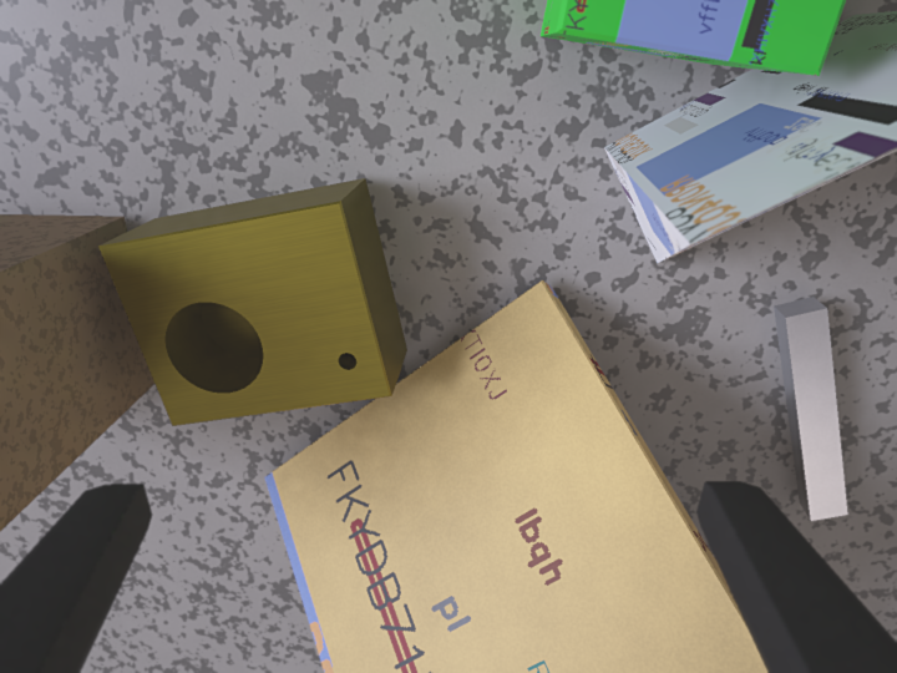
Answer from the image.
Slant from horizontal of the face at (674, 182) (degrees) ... 90
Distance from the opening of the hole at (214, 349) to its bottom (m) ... 0.02
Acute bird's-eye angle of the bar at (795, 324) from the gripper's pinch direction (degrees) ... 72
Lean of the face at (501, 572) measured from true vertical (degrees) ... 46
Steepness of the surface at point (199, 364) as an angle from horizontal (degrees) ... 90
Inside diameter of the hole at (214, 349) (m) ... 0.03
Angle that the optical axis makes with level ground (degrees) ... 66
